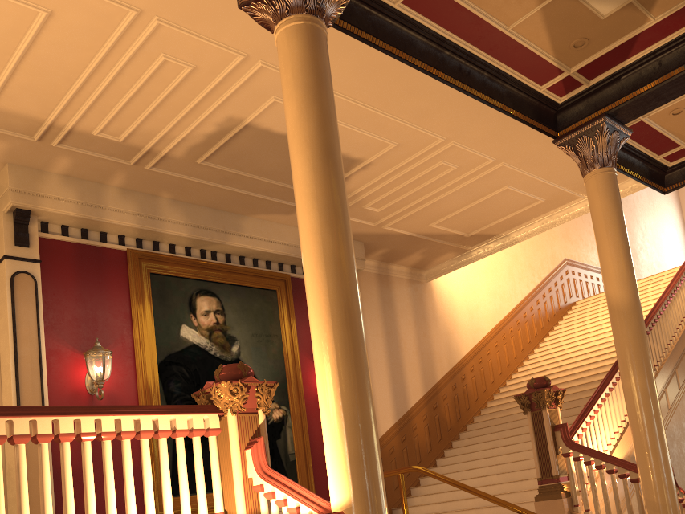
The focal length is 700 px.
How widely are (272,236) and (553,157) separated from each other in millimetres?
4049

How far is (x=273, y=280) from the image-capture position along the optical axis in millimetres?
10586

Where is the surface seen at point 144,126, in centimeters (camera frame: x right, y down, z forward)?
(-206, -131, 792)

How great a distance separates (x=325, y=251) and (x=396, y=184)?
542cm

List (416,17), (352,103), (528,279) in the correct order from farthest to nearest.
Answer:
(528,279), (352,103), (416,17)

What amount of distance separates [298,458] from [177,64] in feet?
17.7

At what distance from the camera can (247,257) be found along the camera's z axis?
10.5 m

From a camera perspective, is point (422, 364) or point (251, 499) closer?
point (251, 499)

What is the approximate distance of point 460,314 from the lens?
45.4 feet

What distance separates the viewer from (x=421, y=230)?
1149 centimetres

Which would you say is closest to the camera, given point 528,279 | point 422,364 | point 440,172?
point 440,172

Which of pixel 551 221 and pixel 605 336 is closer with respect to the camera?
pixel 551 221

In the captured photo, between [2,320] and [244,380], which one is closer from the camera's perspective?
[244,380]

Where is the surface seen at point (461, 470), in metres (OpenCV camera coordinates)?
(2.02, 3.53, 11.21)

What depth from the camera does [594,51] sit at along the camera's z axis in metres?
7.33

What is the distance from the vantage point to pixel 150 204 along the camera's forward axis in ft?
30.4

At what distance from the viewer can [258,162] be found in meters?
8.89

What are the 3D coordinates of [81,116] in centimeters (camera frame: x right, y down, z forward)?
(-260, -134, 764)

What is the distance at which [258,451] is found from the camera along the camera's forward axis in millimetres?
5005

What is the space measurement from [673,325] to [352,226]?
5.63m

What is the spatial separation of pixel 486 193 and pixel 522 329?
18.5 feet

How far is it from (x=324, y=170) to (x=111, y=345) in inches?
195

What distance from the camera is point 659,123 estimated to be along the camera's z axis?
883 centimetres
